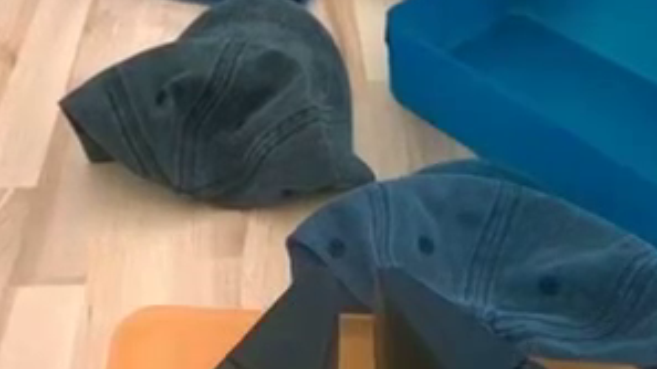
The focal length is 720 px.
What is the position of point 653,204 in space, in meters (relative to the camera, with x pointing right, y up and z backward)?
(0.190, -0.012, -0.428)

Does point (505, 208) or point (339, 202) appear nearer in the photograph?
point (339, 202)

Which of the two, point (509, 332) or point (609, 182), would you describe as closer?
point (509, 332)

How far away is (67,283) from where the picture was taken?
416 mm

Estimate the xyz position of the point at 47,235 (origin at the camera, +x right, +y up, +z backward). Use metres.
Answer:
(-0.176, -0.032, -0.441)

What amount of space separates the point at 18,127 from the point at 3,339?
17.6 centimetres

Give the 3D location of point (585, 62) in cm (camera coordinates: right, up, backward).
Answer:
(20.5, 9.7, -58.2)

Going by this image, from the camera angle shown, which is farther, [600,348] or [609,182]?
[609,182]

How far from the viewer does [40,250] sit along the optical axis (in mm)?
431

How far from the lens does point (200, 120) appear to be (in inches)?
18.04

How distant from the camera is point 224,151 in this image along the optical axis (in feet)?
1.508

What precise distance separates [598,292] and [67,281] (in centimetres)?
28.9

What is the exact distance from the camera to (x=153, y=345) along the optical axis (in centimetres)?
39.1

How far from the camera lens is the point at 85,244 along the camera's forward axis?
17.19 inches

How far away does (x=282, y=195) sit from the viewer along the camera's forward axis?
450 millimetres

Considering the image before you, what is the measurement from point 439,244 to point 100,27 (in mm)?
375

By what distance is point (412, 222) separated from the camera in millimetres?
348

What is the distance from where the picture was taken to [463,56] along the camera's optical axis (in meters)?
0.582

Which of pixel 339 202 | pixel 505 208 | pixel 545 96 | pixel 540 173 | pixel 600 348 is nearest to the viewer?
pixel 600 348

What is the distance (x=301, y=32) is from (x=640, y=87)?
266mm

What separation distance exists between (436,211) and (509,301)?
0.201ft

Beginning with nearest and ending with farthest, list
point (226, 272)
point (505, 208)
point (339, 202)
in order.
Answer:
point (339, 202) < point (505, 208) < point (226, 272)

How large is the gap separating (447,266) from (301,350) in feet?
0.905
